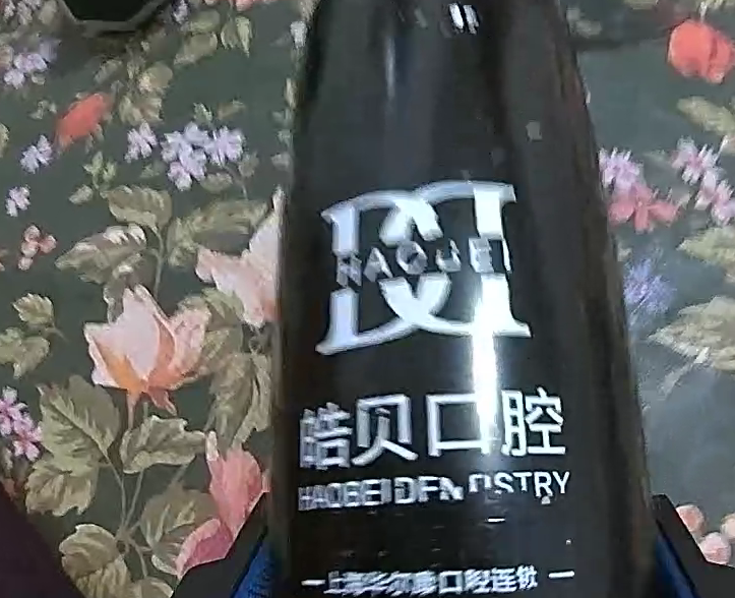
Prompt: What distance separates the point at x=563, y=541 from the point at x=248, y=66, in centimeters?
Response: 17.8cm

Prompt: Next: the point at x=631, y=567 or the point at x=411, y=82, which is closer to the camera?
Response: the point at x=631, y=567

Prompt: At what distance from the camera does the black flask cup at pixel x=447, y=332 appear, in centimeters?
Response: 8.0cm

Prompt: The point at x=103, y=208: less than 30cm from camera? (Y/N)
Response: Y

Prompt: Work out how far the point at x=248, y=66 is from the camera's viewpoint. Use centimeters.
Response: 19.7cm

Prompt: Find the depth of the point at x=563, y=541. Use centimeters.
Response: 7.0cm

